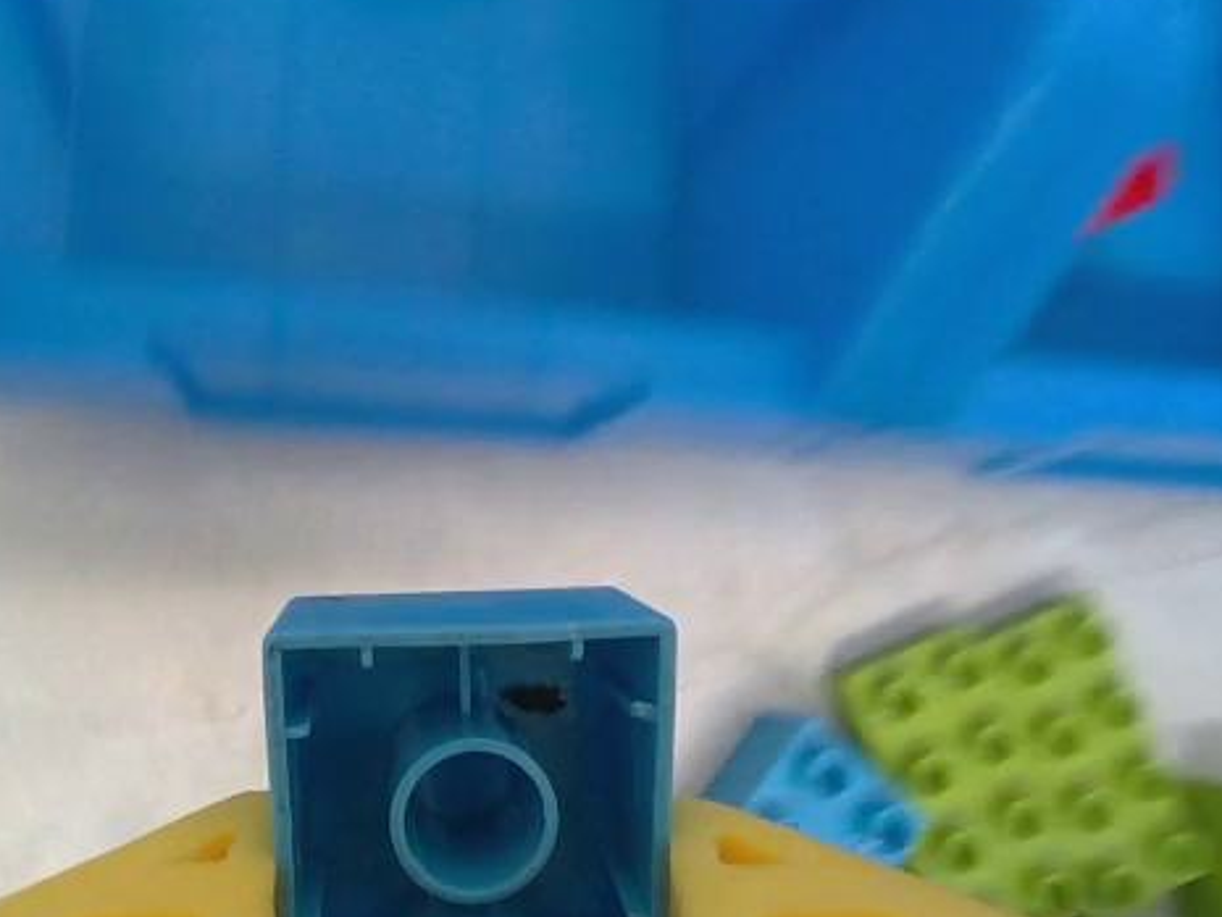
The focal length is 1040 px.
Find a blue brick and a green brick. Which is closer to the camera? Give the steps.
Blue brick: at (469, 742), depth ≈ 7.7 cm
Green brick: at (1013, 729), depth ≈ 21.3 cm
Depths: 7.7 < 21.3
Answer: blue brick
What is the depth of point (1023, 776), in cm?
21.2
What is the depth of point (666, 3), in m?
0.23
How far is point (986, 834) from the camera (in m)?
0.21
